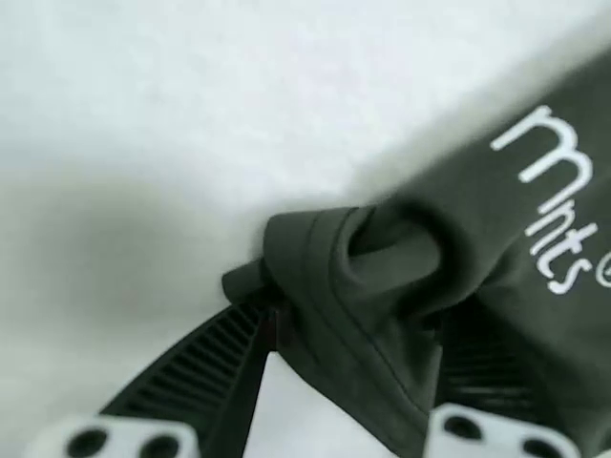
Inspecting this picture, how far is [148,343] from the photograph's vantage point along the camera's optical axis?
0.426 feet

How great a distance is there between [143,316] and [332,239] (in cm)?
6.0

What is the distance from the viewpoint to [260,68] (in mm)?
89

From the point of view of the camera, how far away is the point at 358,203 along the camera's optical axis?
0.110 metres

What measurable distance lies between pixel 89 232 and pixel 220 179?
35mm

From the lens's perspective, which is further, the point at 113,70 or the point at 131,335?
the point at 131,335

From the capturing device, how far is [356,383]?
133 millimetres

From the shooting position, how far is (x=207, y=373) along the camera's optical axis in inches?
3.63

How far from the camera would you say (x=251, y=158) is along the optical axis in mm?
100

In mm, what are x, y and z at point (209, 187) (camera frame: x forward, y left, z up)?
(103, 23, 10)

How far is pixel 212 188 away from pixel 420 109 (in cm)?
5.2

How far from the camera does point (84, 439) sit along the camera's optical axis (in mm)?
73

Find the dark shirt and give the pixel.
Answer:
(496, 239)

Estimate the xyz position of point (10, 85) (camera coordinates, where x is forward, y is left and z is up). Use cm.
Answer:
(8.6, 5.9, 2.9)

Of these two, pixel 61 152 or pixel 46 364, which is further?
pixel 46 364

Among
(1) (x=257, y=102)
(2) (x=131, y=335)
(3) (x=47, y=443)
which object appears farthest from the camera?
(2) (x=131, y=335)

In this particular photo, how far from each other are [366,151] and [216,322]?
56mm

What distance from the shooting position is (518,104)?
0.100m
